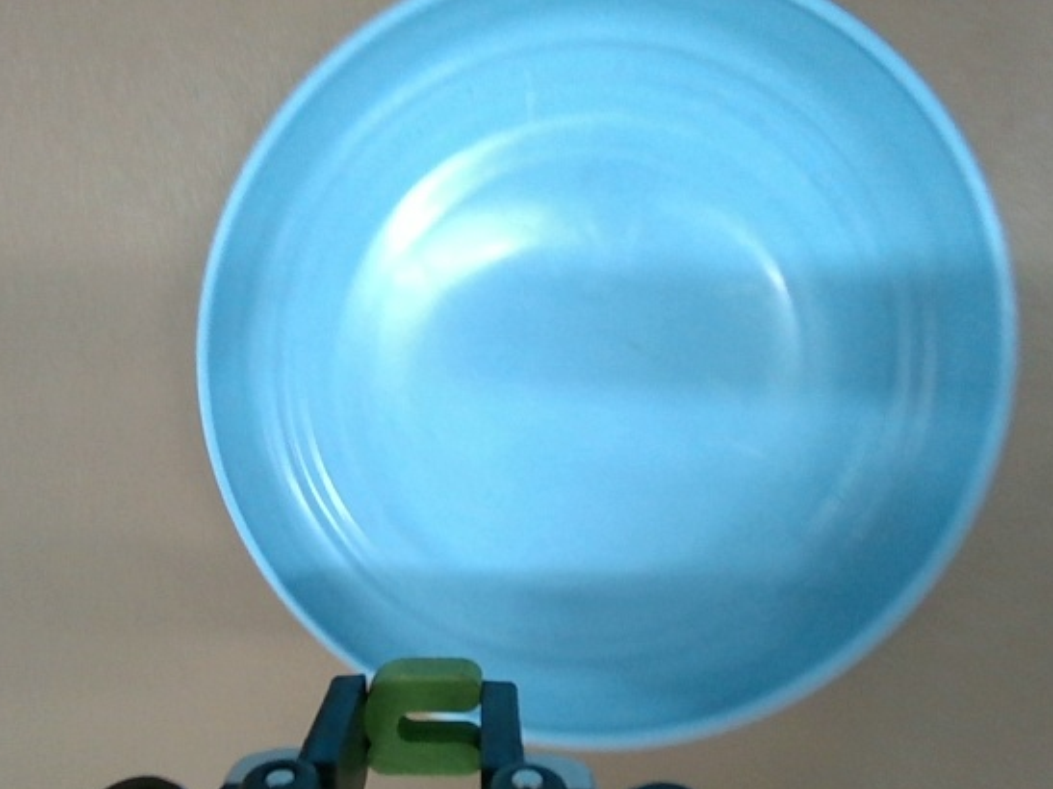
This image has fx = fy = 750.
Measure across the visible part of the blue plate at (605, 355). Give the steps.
Actual span ~ 19.7 cm
Edge pixels: (201, 372), (1011, 372)
Span in the image = 1011 - 201 = 810 px
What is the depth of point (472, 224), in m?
0.198
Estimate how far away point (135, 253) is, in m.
0.213
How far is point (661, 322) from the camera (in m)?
0.200
